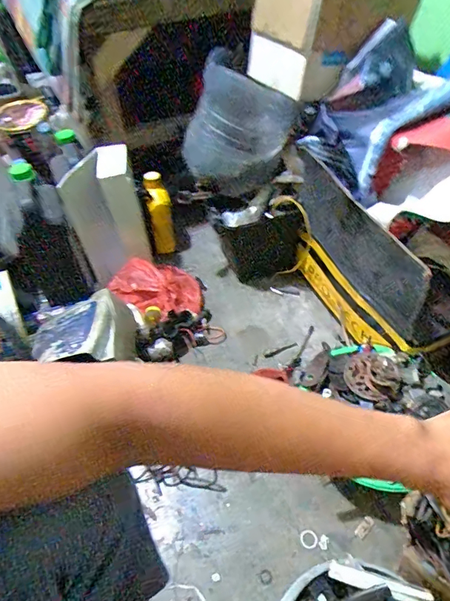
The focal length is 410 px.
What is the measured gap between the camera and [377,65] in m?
0.761

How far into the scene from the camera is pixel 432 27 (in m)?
0.844

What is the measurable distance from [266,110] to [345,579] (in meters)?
0.875

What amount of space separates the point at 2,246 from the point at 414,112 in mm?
888

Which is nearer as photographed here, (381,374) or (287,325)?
(381,374)

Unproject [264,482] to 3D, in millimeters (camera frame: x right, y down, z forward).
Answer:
(72, 331, 743)

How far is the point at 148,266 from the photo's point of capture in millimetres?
965

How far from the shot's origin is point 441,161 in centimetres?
65.9

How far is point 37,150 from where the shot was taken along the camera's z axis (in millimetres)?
1098

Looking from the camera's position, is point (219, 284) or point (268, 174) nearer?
point (268, 174)

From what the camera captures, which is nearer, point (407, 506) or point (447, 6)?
point (407, 506)

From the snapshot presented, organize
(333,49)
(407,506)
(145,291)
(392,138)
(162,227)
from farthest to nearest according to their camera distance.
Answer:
(162,227) > (145,291) > (333,49) > (392,138) > (407,506)

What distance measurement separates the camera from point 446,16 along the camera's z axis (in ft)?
2.713

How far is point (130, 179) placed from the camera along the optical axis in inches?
38.99

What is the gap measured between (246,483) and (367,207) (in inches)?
21.55

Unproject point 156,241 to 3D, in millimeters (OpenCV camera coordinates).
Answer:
(-193, -165, 1152)

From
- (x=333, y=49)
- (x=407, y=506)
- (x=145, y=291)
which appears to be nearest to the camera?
(x=407, y=506)

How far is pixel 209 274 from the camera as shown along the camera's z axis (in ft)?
3.772

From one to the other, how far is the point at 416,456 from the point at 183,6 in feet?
3.075

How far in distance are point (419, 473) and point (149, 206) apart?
89.8 centimetres

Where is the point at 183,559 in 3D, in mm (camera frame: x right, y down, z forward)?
(-69, 428, 674)

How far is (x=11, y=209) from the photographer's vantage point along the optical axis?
905 millimetres

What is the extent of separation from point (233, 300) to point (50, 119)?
0.631 metres
